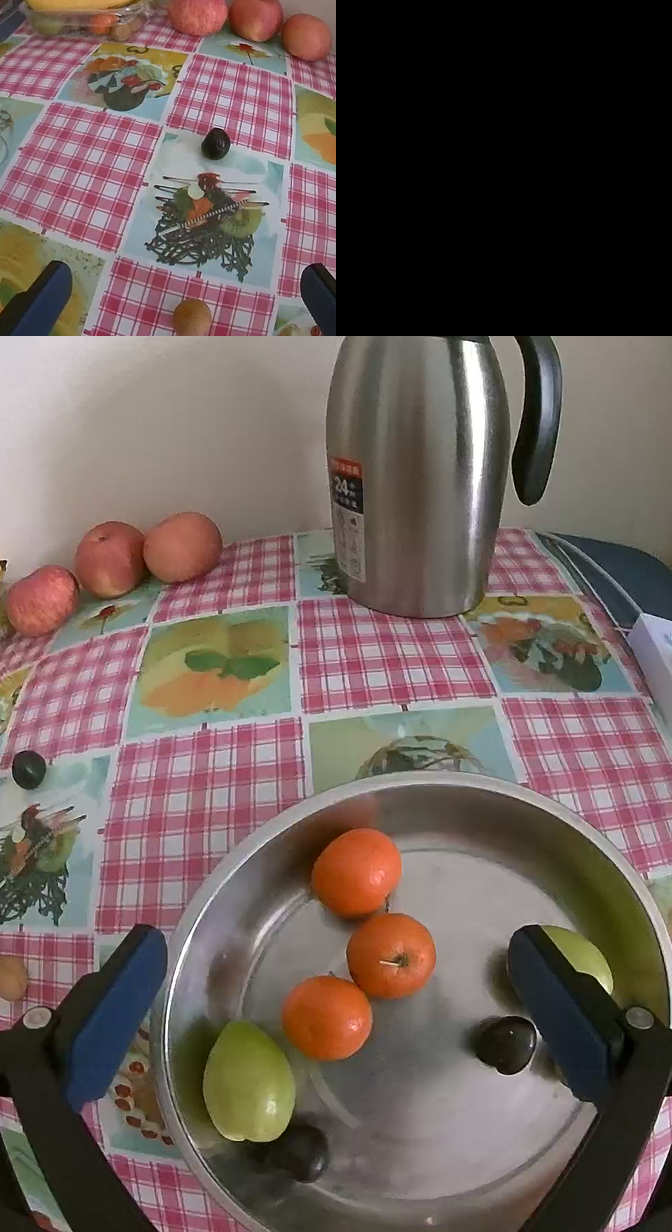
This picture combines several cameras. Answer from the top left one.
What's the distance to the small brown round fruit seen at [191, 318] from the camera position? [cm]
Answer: 15.8
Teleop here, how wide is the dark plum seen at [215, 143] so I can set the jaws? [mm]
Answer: 23
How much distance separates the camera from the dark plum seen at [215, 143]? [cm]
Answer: 22.5
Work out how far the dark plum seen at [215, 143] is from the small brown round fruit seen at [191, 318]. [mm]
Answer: 137
